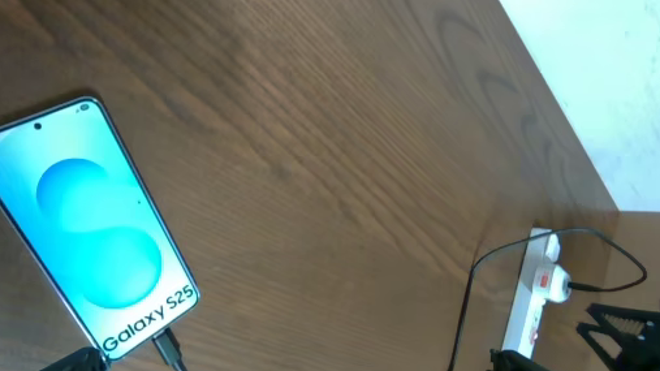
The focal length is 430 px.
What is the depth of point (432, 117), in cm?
45.8
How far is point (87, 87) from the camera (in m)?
0.240
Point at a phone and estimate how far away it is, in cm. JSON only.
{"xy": [52, 164], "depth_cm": 22.4}
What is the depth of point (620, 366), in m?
0.568
